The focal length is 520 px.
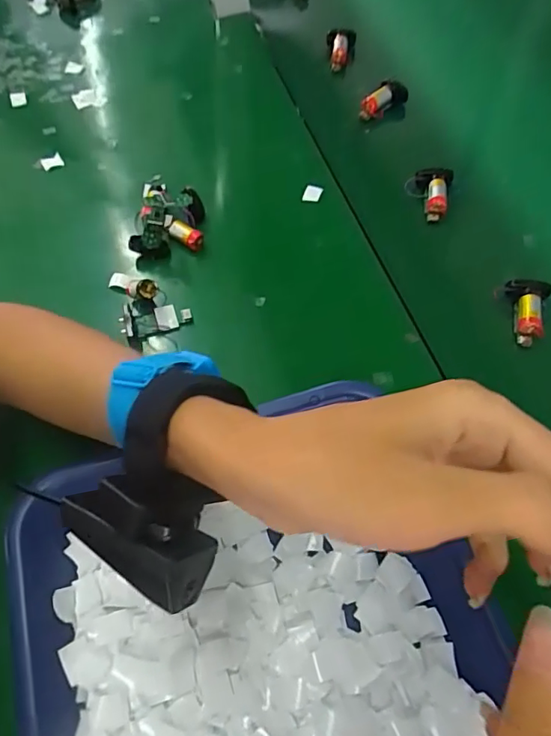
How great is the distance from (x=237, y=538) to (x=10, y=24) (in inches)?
26.79

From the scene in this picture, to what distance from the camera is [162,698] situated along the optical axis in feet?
0.91

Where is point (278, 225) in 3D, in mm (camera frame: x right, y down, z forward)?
(2, -130, 474)

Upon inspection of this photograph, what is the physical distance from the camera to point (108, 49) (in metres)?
0.60

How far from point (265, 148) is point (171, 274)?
169mm

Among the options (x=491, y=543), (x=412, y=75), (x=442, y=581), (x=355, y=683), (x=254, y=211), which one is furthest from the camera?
(x=412, y=75)

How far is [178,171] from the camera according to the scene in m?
0.52

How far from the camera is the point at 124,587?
1.018ft

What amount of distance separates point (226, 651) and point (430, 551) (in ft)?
0.44

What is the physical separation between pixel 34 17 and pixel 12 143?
25.9 cm

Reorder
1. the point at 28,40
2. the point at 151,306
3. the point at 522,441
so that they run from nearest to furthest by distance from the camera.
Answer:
the point at 522,441 < the point at 151,306 < the point at 28,40

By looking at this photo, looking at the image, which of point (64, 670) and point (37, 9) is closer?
point (64, 670)

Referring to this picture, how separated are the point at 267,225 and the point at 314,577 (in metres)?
0.31

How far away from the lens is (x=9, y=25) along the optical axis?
633 mm

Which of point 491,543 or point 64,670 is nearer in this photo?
point 491,543

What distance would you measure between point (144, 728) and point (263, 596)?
0.09 meters

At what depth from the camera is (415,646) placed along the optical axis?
0.965ft

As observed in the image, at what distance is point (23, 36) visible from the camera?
619mm

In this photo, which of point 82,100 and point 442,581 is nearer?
point 442,581

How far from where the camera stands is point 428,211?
465 mm

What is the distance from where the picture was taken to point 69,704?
277 millimetres

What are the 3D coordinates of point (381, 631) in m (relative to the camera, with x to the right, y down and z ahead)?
(0.061, 0.151, 0.299)

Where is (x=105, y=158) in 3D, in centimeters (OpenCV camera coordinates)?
(-17.1, -21.0, 52.1)
